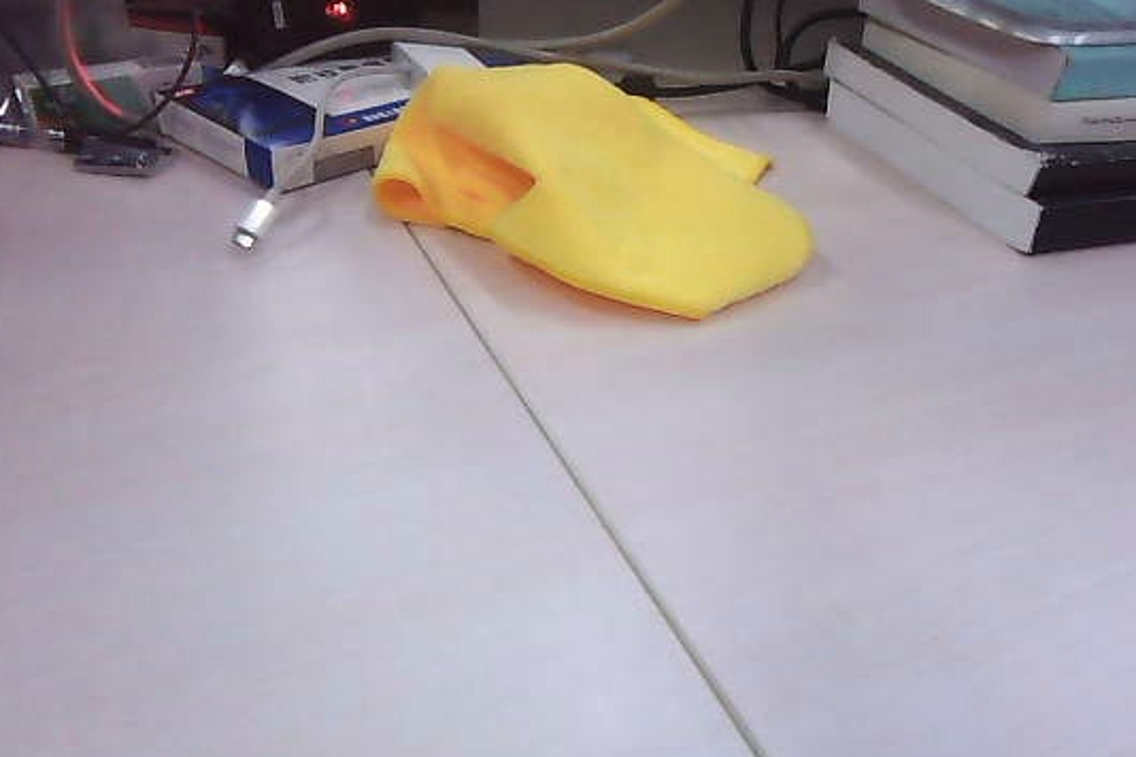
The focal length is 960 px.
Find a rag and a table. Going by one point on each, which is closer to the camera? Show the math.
Rag: pixel (598, 188), depth ≈ 44.5 cm
Table: pixel (975, 570), depth ≈ 33.6 cm
Compare the depths: 33.6 < 44.5
Closer: table
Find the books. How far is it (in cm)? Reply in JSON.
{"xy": [1081, 111], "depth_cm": 54.8}
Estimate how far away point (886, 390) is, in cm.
41.9
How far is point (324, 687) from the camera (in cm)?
26.5
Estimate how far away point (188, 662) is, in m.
0.27
